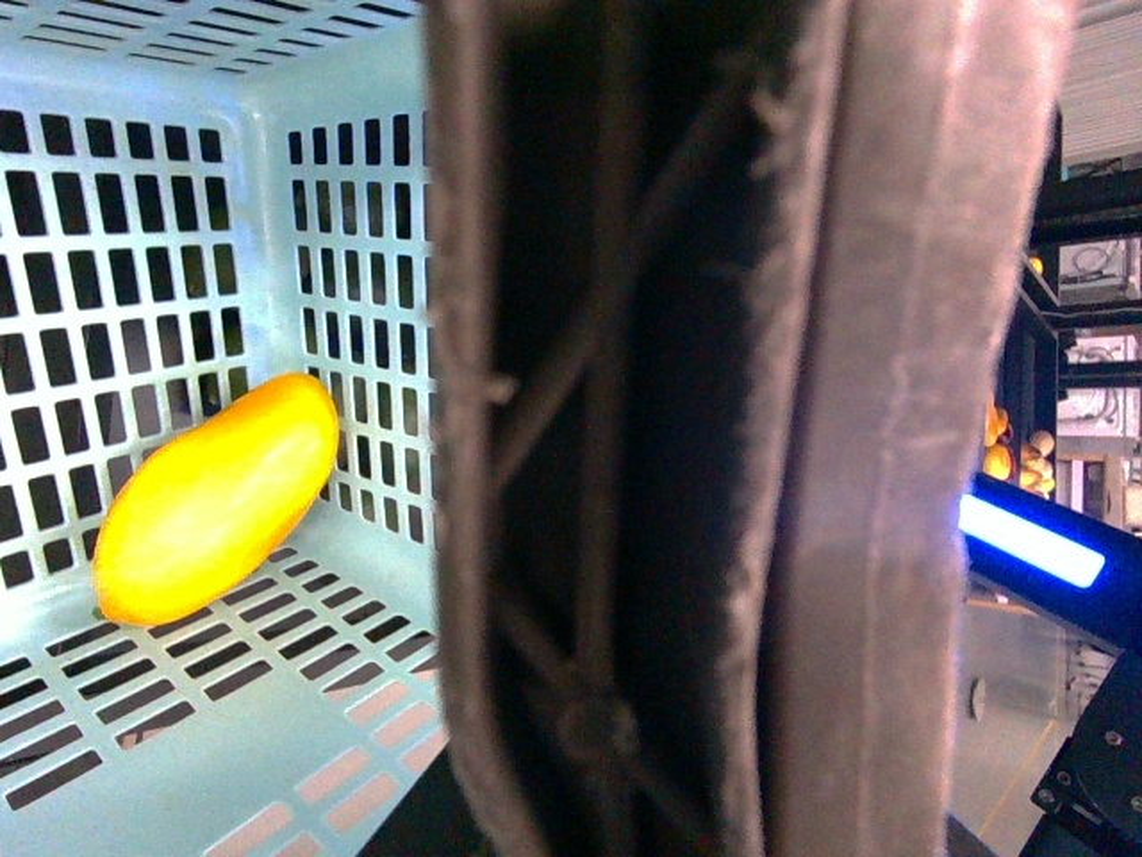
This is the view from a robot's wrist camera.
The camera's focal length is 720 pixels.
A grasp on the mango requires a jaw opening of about 6 centimetres.
